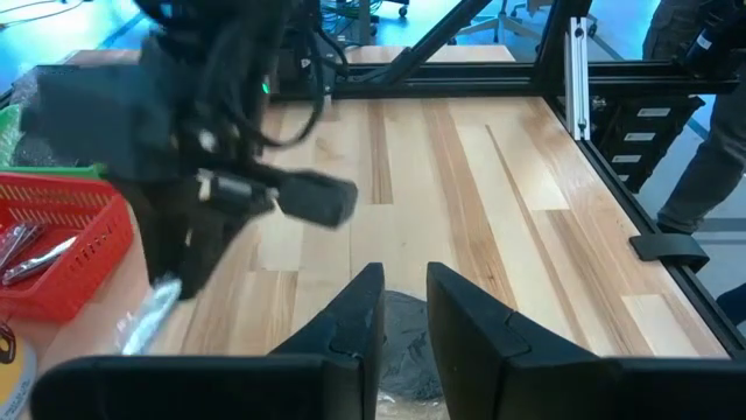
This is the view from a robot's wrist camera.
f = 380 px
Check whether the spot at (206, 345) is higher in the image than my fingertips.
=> No
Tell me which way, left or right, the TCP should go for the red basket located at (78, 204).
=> Left
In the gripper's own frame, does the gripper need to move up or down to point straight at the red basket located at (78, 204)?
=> Down
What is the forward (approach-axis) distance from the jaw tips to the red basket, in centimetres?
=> 21.9 centimeters
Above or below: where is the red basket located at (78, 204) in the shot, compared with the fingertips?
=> Above
